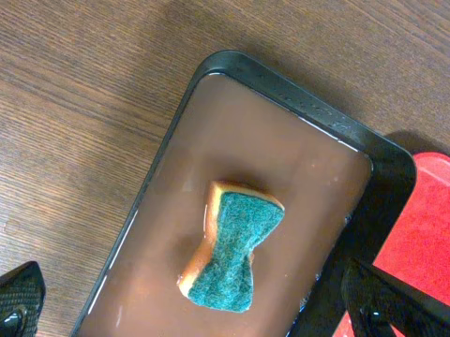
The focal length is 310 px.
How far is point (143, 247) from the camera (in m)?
0.238
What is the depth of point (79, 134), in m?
0.220
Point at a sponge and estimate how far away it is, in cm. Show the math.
Location: (244, 211)
Edges: (211, 308), (250, 189)
Apparent size = √((250 − 211)² + (308 − 189)²) = 125 px
Real size ≈ 9.4 cm
Depth = focal length × real size / apparent size = 310 × 9.4 / 125 = 23.3 cm
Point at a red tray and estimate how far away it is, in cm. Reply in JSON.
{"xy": [437, 252], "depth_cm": 29.1}
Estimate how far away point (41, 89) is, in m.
0.212
